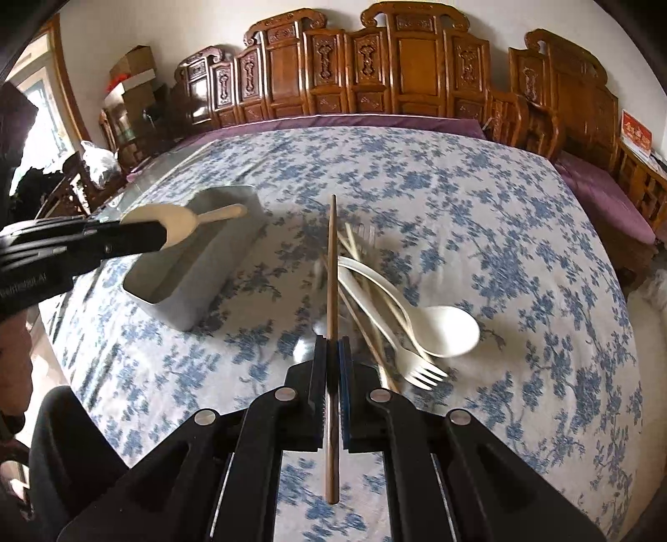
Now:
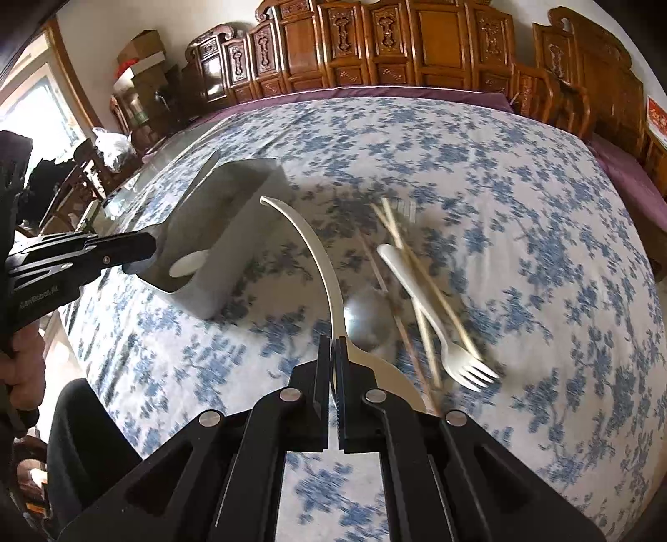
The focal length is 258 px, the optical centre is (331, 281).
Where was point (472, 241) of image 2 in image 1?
[427, 260]
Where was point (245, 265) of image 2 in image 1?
[221, 283]
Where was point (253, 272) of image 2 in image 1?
[228, 290]
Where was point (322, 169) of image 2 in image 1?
[293, 197]
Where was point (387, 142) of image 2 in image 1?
[356, 171]
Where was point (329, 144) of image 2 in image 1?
[302, 173]
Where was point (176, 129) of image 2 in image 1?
[161, 150]
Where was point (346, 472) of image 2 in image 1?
[309, 468]
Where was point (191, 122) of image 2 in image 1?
[176, 144]
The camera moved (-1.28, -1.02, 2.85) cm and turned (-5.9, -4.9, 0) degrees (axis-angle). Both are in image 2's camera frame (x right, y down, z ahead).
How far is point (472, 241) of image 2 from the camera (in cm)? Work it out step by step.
Match in image 1: (427, 260)
Lens distortion: too large to triangulate
Depth by eye ≈ 23.0 cm
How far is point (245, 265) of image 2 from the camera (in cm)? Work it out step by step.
Match in image 1: (221, 283)
Lens distortion: too large to triangulate
Depth by eye ≈ 26.6 cm
